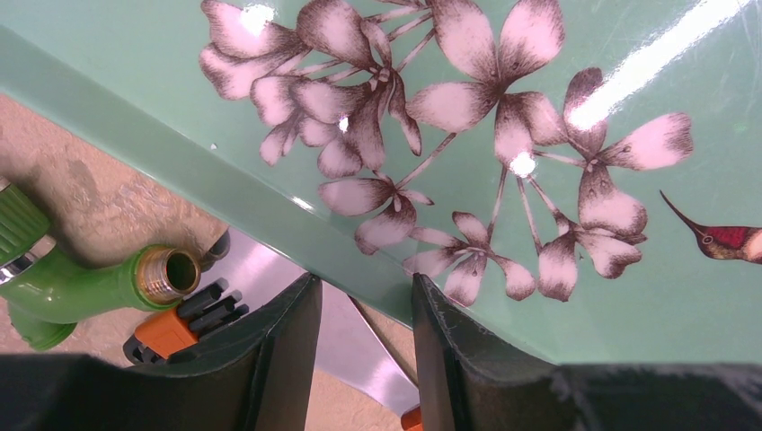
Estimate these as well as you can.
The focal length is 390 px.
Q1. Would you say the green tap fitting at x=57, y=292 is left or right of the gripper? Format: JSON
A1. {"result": "left"}

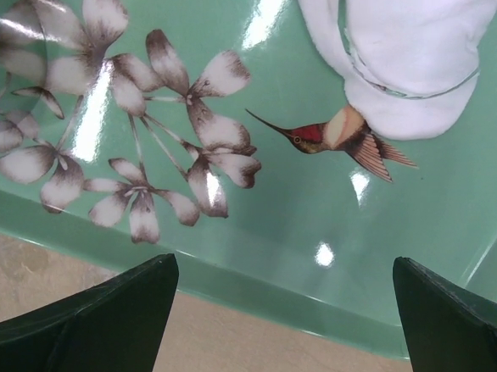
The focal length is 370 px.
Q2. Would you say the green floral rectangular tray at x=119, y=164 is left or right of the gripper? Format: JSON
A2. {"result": "left"}

